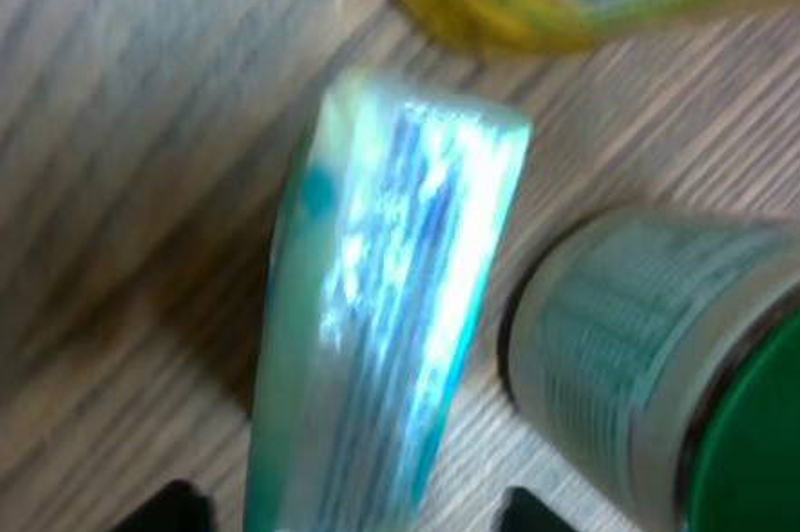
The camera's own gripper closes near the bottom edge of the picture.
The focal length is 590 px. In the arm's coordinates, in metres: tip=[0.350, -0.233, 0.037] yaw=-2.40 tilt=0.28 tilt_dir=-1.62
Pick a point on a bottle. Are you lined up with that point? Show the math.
Bottle: at (715, 348)
Going straight down, the gripper lands at: (343, 514)
Offset right in the image ≈ 0.053 m
Offset up in the image ≈ 0.030 m
Image right, in the arm's axes = (cos(yaw), sin(yaw)) = (cos(-2.40), sin(-2.40)) = (-0.737, -0.675)
Image up, in the arm's axes = (-sin(yaw), cos(yaw)) = (0.675, -0.737)
Move = offset right * image right + offset up * image up = 0.053 * (-0.737, -0.675) + 0.030 * (0.675, -0.737) = (-0.019, -0.058) m
Target = tip + move = (0.350, -0.233) + (-0.019, -0.058) = (0.331, -0.291) m
Length of the move = sqrt((-0.019)^2 + (-0.058)^2) = 0.061 m
Lined up (within 0.02 m)? 0.061 >= 0.02, so no
